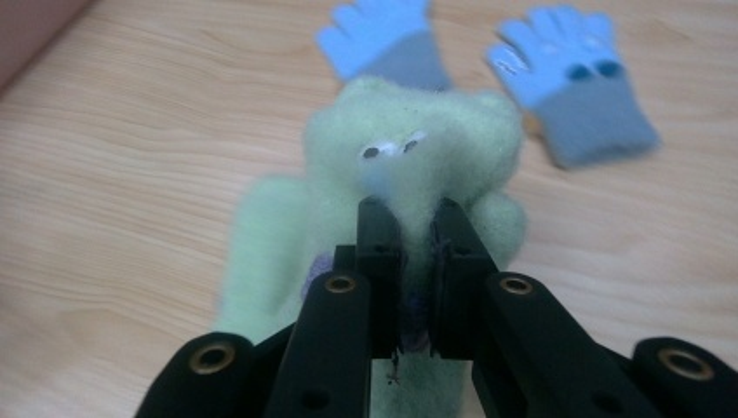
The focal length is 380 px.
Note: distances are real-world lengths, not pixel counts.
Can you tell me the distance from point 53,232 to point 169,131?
93 millimetres

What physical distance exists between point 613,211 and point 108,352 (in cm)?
27.6

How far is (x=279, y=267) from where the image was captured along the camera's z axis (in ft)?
0.60

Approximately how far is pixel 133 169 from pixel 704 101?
36.2 cm

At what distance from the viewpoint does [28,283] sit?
216 mm

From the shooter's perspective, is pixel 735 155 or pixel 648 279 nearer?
pixel 648 279

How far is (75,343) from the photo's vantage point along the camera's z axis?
0.647 feet

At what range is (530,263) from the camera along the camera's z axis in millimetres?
195

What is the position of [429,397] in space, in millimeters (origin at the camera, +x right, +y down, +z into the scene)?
(13, 41, 82)

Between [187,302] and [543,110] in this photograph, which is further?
[543,110]

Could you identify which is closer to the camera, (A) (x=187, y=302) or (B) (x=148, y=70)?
(A) (x=187, y=302)

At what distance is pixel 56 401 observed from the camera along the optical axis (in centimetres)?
18.5

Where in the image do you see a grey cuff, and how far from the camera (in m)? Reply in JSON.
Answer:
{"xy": [409, 65], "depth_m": 0.243}

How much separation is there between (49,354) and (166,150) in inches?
5.17

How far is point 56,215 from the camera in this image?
0.774ft

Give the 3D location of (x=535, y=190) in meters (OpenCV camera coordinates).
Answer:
(0.094, -0.010, 0.213)

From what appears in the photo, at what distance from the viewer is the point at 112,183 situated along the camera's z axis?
0.798 feet

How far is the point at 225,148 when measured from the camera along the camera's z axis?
0.25 m
